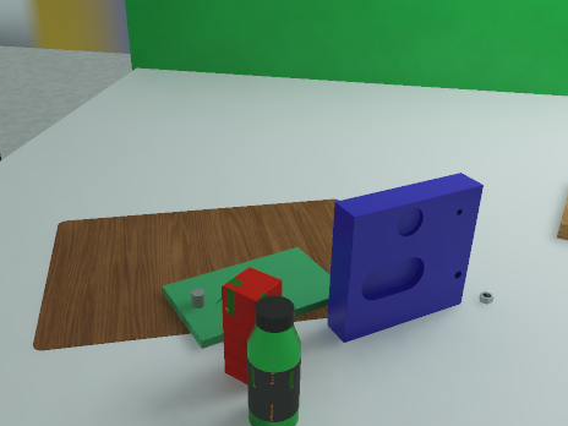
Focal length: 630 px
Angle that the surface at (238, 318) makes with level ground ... 90 degrees
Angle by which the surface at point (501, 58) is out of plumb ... 0 degrees
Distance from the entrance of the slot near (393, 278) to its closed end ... 1 centimetre
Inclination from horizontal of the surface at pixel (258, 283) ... 0 degrees
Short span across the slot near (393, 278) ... 4 centimetres
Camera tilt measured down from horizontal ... 28 degrees
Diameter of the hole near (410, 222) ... 3 centimetres
